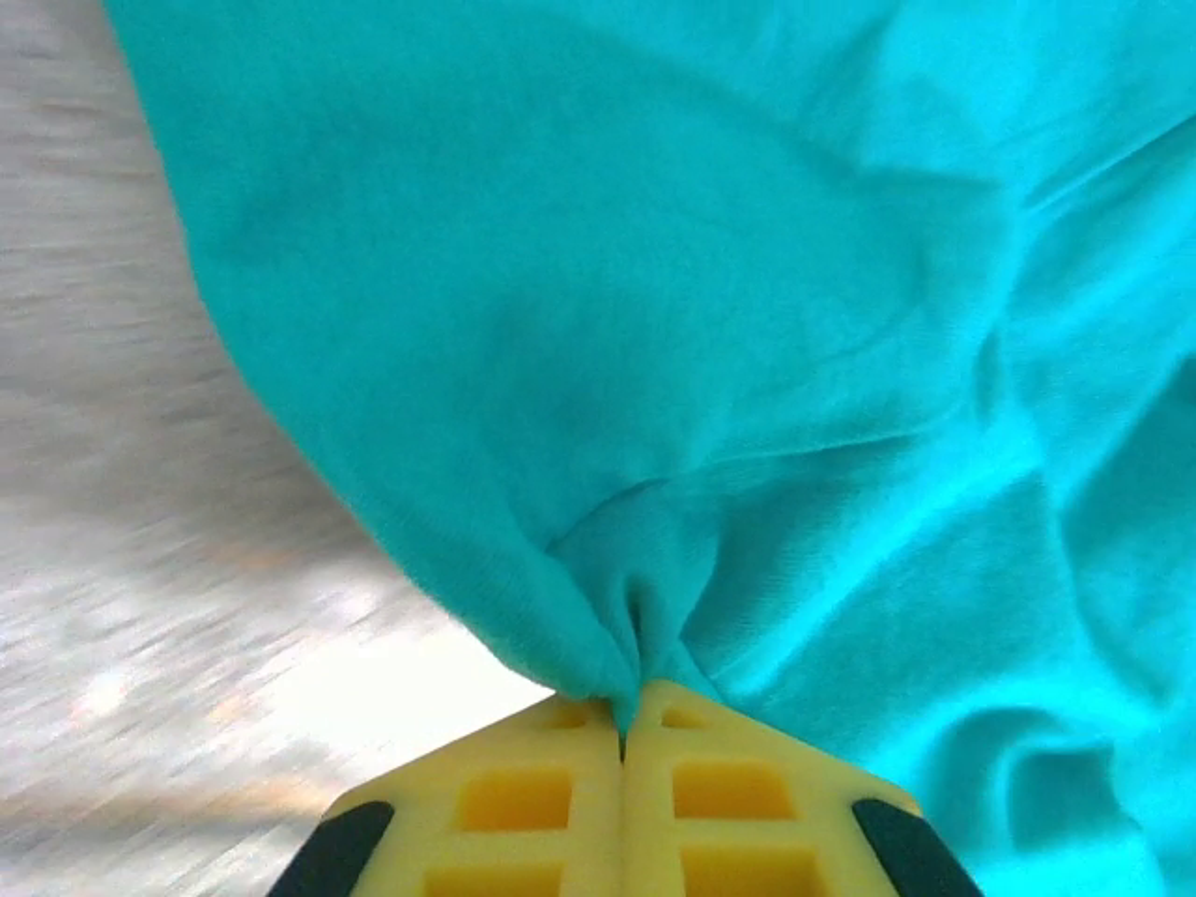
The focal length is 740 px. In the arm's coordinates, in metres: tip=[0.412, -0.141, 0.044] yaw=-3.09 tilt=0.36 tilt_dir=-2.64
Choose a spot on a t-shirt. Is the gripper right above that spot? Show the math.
T-shirt: at (711, 374)
Spot straight below the gripper: (574, 643)
Offset right in the picture ≈ 0.023 m
Offset up in the picture ≈ 0.039 m
Picture right, in the arm's axes = (cos(yaw), sin(yaw)) = (cos(-3.09), sin(-3.09)) = (-0.999, -0.052)
Picture up, in the arm's axes = (-sin(yaw), cos(yaw)) = (0.052, -0.999)
Move = offset right * picture right + offset up * picture up = 0.023 * (-0.999, -0.052) + 0.039 * (0.052, -0.999) = (-0.021, -0.040) m
New position = tip + move = (0.412, -0.141) + (-0.021, -0.040) = (0.391, -0.181) m
Length of the move = sqrt((-0.021)^2 + (-0.040)^2) = 0.045 m
Lined up (within 0.02 m)? 0.045 >= 0.02, so no
